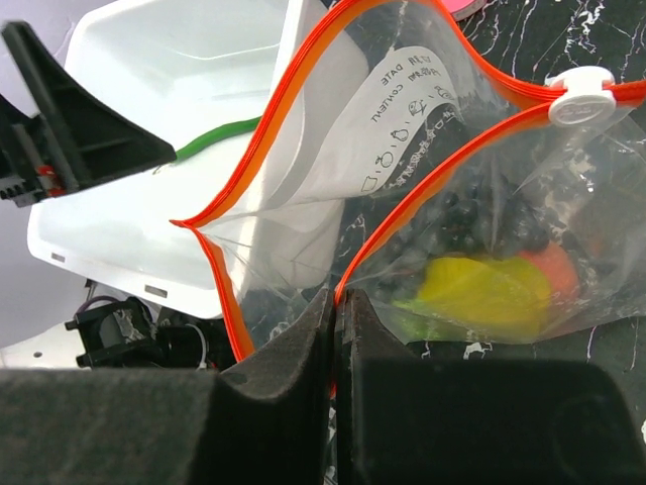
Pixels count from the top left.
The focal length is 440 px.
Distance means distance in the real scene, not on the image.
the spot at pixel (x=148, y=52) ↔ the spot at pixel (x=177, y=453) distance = 677 millimetres
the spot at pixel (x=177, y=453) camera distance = 33 millimetres
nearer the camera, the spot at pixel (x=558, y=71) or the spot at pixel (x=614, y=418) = the spot at pixel (x=614, y=418)
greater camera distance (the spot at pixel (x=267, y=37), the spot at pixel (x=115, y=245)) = the spot at pixel (x=115, y=245)
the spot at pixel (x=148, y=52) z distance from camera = 611 millimetres
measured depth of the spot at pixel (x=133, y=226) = 669 millimetres
